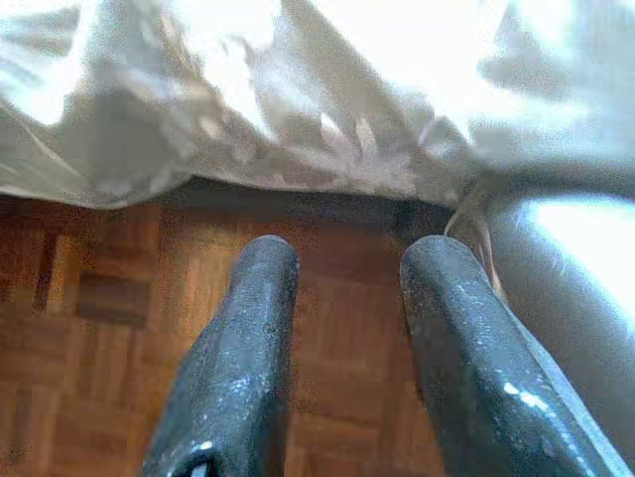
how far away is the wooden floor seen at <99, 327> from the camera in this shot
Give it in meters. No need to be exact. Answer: About 0.63 meters.
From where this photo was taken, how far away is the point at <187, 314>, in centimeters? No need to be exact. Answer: About 61 centimeters.
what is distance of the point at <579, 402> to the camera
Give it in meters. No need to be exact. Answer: About 0.06 meters.
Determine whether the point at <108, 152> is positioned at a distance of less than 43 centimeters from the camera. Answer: Yes.
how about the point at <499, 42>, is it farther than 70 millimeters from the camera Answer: Yes.
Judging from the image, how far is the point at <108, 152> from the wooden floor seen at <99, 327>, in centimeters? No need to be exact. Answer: About 50 centimeters.
